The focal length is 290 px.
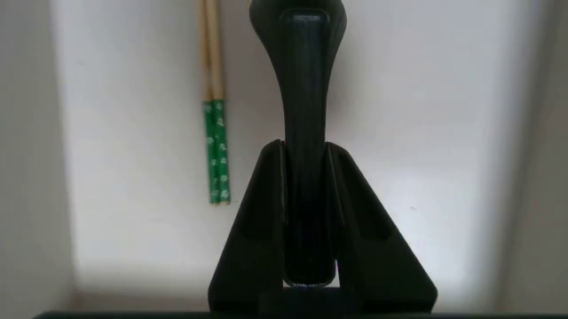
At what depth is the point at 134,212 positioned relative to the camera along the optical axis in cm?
21.1

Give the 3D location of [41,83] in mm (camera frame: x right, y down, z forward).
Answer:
(-149, -46, 178)

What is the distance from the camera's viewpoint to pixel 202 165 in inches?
7.81

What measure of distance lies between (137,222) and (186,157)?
66 mm

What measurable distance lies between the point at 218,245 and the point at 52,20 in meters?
0.18

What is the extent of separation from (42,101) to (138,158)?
2.55 inches

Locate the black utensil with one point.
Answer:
[306,97]

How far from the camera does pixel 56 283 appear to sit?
0.21 m

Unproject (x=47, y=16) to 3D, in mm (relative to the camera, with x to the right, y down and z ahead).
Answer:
(-143, -87, 175)

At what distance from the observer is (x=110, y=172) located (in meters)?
0.20

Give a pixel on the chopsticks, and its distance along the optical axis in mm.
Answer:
(213, 133), 190 mm

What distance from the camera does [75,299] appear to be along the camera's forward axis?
8.95 inches

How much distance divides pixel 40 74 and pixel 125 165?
0.07 metres

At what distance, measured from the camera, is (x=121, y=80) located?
185mm

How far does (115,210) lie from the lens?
0.21 m

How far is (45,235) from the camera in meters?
0.20
